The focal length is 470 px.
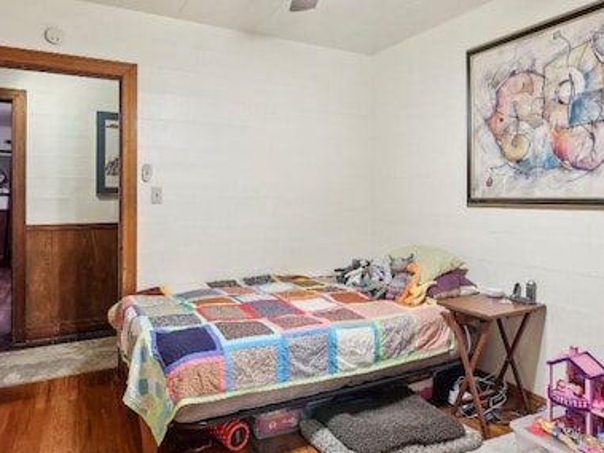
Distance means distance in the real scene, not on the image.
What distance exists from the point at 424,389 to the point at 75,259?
3.17 m

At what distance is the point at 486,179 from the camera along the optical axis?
9.86ft

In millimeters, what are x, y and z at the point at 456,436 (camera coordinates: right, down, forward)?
(778, 1043, 2376)

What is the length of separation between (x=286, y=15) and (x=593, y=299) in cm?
263

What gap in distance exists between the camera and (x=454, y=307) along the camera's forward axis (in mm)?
2610

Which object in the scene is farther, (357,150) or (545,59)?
(357,150)

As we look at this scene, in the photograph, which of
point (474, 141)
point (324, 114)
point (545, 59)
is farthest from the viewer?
point (324, 114)

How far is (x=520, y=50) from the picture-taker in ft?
8.98

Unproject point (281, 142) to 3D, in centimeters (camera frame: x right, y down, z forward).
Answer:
(-17, -70, 382)

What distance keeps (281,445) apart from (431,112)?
2472 millimetres

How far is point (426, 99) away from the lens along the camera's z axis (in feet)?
11.5

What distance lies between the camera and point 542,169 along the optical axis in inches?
104

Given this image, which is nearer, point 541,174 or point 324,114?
point 541,174

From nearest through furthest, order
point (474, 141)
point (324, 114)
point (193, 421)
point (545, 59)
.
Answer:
point (193, 421) → point (545, 59) → point (474, 141) → point (324, 114)

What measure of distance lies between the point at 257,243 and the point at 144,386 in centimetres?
173

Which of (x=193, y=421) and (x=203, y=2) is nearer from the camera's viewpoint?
(x=193, y=421)

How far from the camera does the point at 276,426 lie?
2504 millimetres

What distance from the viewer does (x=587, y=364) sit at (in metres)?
2.20

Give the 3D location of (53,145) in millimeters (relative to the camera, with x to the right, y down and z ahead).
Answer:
(-2173, -715, 4135)

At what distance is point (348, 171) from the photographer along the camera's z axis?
13.5 ft

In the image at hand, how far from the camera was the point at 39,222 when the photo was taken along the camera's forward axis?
411 centimetres

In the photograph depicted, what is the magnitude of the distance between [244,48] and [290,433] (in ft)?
8.98

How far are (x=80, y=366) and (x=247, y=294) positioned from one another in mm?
1450
